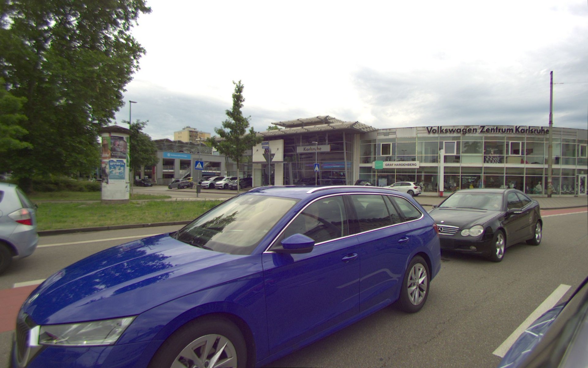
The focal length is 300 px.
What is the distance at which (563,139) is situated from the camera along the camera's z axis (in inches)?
1268

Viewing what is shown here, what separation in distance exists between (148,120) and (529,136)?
37.9 m

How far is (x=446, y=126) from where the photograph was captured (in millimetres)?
32350

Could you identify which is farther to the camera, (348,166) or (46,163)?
(348,166)

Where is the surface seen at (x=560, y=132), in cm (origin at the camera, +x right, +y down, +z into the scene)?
(2857, -486, 3208)

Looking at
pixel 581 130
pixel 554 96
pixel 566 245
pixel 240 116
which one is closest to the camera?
pixel 566 245

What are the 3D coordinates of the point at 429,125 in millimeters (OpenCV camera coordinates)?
(15036, -5702, 32841)

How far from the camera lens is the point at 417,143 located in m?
33.3

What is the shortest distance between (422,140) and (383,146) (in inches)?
282

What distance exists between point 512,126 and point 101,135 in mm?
36653

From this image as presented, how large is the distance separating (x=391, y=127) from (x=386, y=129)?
522 millimetres

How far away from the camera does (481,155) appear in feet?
104

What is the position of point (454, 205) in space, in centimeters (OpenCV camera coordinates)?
(422, 60, 782)

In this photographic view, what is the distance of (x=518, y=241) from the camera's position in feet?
23.6

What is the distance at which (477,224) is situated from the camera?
594 centimetres

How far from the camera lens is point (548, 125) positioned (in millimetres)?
31790

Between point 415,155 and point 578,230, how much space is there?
27845mm

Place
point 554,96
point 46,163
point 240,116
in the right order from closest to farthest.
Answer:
point 240,116, point 46,163, point 554,96

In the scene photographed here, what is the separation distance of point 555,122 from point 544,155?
404 cm

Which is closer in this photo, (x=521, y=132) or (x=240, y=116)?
(x=240, y=116)

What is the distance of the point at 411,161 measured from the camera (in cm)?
3333

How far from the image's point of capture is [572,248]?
7.13m

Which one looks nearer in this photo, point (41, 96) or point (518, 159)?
point (41, 96)
